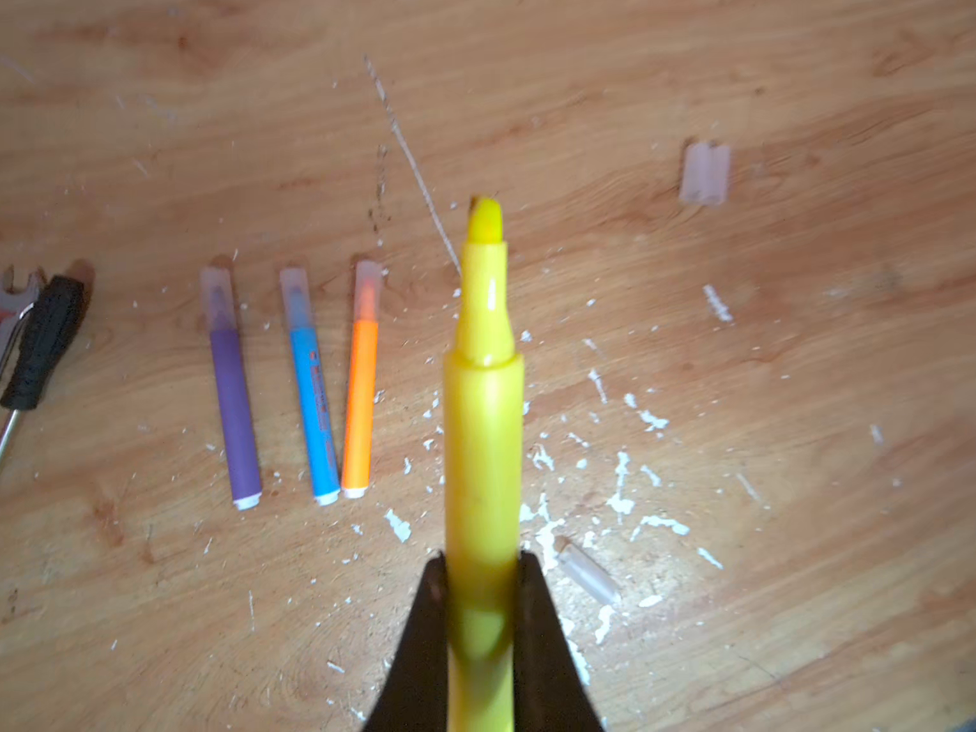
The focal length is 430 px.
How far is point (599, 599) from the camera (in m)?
0.271
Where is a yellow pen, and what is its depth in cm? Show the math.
Location: (483, 397)
Edges: (444, 464), (522, 465)
Apparent span = sqrt((522 - 444)^2 + (465 - 464)^2) = 78 px
Real span: about 1.4 cm
Distance from the camera = focal length * real span / apparent span = 430 * 1.4 / 78 = 7.7 cm
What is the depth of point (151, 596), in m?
0.246
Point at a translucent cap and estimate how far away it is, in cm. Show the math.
Location: (218, 298)
Edges: (213, 267), (221, 329)
Apparent span = sqrt((221 - 213)^2 + (329 - 267)^2) = 63 px
Real span: about 3.6 cm
Distance from the camera = focal length * real span / apparent span = 430 * 3.6 / 63 = 24.6 cm
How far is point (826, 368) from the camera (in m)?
0.305
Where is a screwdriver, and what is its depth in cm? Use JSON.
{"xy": [30, 363], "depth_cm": 24.2}
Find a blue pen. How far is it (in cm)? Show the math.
Location: (312, 410)
Edges: (292, 267), (328, 503)
Apparent span = sqrt((328 - 292)^2 + (503 - 267)^2) = 239 px
Real span: about 13.4 cm
Distance from the camera = focal length * real span / apparent span = 430 * 13.4 / 239 = 24.1 cm
